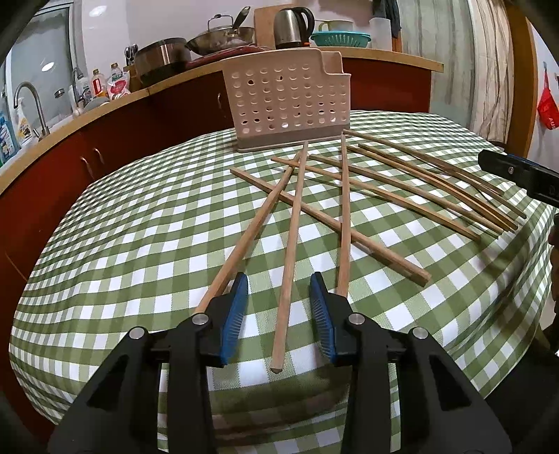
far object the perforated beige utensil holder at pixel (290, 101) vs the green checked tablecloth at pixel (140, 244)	perforated beige utensil holder
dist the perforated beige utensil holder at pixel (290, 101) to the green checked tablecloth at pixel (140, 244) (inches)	10
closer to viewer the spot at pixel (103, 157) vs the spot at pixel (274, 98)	spot at pixel (274, 98)
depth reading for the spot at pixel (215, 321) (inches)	3
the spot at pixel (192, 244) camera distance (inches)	7
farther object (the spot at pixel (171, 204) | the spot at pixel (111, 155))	spot at pixel (111, 155)
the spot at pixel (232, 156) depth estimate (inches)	12
